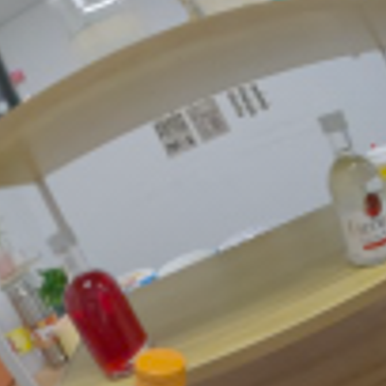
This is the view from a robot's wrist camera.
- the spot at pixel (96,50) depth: 6.9 inches
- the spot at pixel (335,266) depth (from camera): 8.4 inches
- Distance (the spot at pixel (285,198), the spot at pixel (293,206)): 2.8 inches
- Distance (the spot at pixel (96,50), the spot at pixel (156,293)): 9.2 inches
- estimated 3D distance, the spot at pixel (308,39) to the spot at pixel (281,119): 75.3 inches
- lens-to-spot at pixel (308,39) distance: 9.0 inches
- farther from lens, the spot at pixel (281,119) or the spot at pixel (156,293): the spot at pixel (281,119)
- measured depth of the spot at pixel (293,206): 82.0 inches
